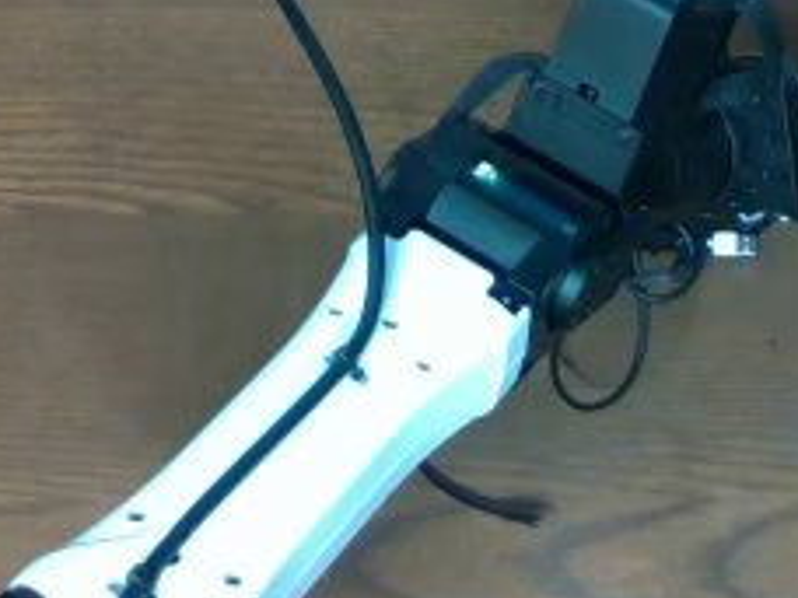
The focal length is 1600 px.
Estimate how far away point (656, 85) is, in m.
0.574
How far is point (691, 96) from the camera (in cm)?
58.9
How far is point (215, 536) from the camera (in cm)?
45.1
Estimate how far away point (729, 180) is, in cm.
66.8
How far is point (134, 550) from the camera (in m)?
0.445
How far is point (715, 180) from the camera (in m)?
0.658
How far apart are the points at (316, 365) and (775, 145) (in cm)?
25.9
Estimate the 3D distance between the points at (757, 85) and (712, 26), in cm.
10.3
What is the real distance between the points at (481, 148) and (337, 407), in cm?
11.8
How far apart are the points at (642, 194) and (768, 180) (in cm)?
8.8
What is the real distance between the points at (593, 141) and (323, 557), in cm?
18.1
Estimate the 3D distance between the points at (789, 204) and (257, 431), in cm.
28.5
